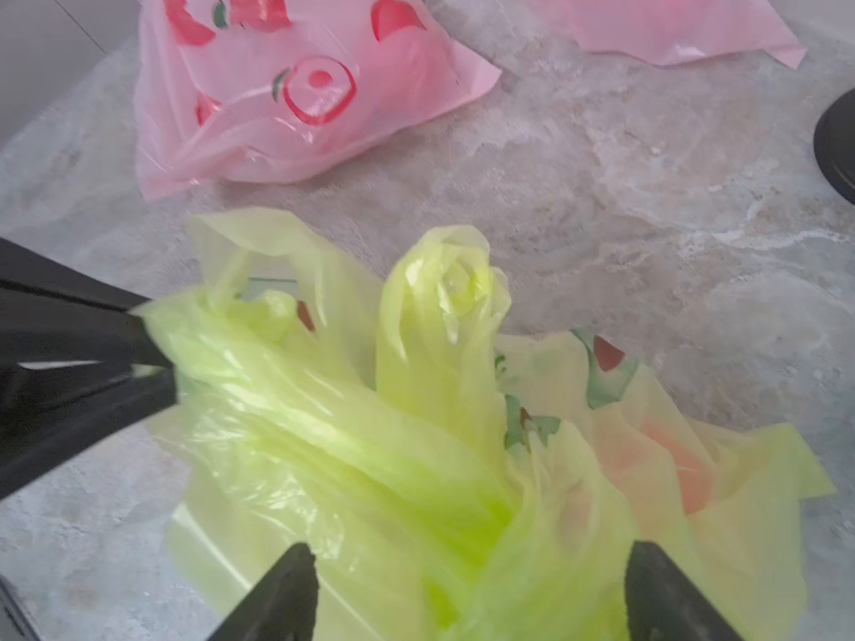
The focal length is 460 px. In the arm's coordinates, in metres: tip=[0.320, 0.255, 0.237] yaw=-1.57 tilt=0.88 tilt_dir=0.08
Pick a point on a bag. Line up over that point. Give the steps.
Bag: pixel (300, 55)
Spot straight below the gripper: (506, 526)
Error right in the image ~ -0.143 m
Error up in the image ~ 0.292 m
Image right, in the arm's axes = (cos(yaw), sin(yaw)) = (cos(-1.57), sin(-1.57)) = (0.001, -1.000)
Image up, in the arm's axes = (-sin(yaw), cos(yaw)) = (1.000, 0.001)
Move = error right * image right + error up * image up = -0.143 * (0.001, -1.000) + 0.292 * (1.000, 0.001) = (0.292, 0.143) m
Goal = tip + move = (0.320, 0.255) + (0.292, 0.143) = (0.612, 0.398) m
Distance to move = sqrt(0.292**2 + 0.143**2) = 0.325 m
Lined up before moving (within 0.02 m)? 0.325 >= 0.02, so no
